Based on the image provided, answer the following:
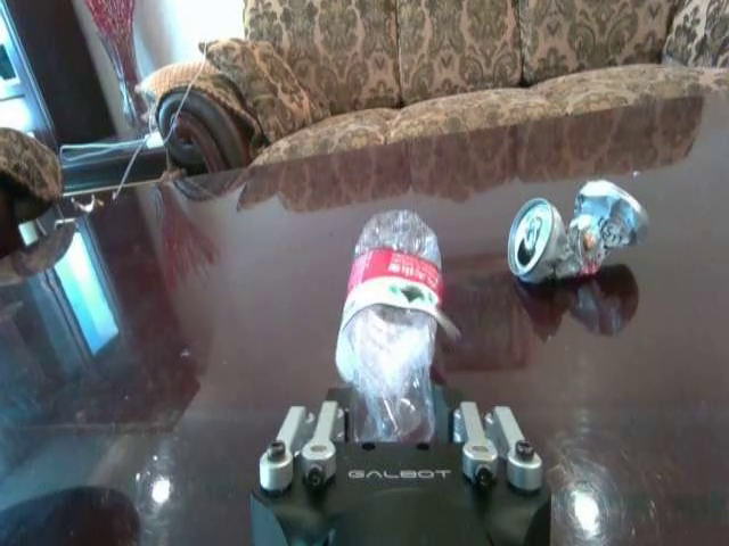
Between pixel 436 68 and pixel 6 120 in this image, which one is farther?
pixel 6 120

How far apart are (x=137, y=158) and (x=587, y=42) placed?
72.18 inches

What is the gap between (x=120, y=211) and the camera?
75.0 cm

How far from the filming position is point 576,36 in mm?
1481

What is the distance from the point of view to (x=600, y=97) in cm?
109.3

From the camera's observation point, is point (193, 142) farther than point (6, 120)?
No

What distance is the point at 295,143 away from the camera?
129.8 cm

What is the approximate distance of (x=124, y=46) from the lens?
80.35 inches

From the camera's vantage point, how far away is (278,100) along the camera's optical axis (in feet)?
4.693

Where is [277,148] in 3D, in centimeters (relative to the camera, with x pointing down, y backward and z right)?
(-34.9, -131.9, -32.9)

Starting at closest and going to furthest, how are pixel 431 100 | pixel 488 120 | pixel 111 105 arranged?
pixel 488 120 → pixel 431 100 → pixel 111 105

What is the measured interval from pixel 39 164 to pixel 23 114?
136.5 centimetres

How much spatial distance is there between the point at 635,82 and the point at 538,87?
38.4cm

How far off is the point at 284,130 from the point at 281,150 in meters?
0.170

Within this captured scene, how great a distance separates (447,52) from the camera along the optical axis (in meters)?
1.599

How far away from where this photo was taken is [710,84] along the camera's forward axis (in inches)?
39.93

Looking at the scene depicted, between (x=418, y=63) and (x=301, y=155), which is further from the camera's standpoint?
(x=418, y=63)

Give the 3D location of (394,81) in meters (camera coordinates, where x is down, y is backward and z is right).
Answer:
(-0.667, -1.663, 0.112)

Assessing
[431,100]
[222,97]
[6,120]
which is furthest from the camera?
[6,120]

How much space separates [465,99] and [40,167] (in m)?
1.386

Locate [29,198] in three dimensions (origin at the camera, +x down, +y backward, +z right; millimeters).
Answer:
(-172, -1052, -978)

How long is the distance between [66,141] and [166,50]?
2.235 ft

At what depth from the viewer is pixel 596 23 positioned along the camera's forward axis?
1461 mm
